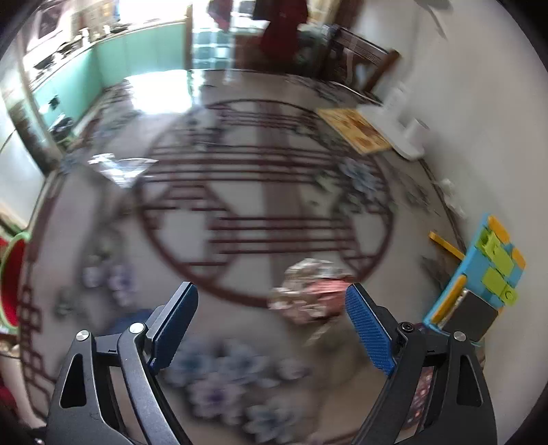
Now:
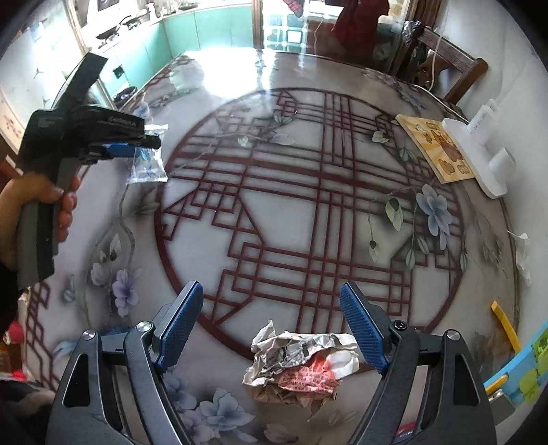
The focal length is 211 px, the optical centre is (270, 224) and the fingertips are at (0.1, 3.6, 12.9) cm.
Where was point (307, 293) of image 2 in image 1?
[274, 244]
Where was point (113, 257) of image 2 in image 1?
[105, 256]
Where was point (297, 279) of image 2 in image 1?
[265, 235]
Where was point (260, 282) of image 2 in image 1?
[238, 243]
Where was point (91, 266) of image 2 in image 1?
[83, 271]
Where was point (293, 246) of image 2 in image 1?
[255, 213]
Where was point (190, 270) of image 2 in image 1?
[180, 247]
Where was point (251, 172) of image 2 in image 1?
[211, 168]
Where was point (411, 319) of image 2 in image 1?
[360, 251]
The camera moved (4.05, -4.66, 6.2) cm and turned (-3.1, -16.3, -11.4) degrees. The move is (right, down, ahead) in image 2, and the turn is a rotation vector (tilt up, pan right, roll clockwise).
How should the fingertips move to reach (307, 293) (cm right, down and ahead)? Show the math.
Match in image 1: (274, 244)
Lens distortion: too large to triangulate
Depth: about 18.8 cm
Right of the camera: about 3.5 cm
Down from the camera: about 6.5 cm
Offset = (right, down, depth) - fingertips = (3.5, 6.5, 18.8) - (0.1, 3.6, 12.9) = (3.4, 2.9, 5.9) cm
Would closing now pinch that exact spot? no
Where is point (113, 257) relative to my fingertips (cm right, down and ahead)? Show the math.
Match in image 1: (105, 256)
Lens distortion: large, but it has little effect on this depth
With the camera's turn undone = (105, 256) rotated by (3.1, 16.3, 11.4) degrees = (185, 218)
Parallax in x = 185 - 113 = 72 px
Pixels from centre = 185 - 270 = -85 px
Depth = (focal length * move right - pixels from centre * move ahead) / parallax = (211 * 4.05 - (-85) * 6.2) / 72 = (854.55 - (-527)) / 72 = 1381.55 / 72 = 19.2 cm
Right of the camera: about -18.2 cm
Down from the camera: about 3.8 cm
Offset = (right, down, depth) - fingertips = (-18.2, 3.8, 19.2) - (0.1, 3.6, 12.9) = (-18.3, 0.2, 6.3) cm
Would closing now pinch that exact spot? no
